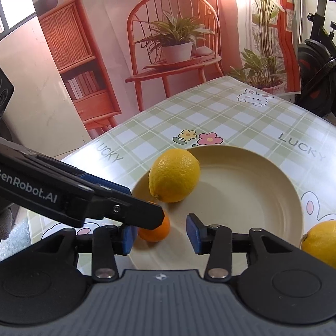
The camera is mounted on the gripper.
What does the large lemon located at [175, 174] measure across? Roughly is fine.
0.05 m
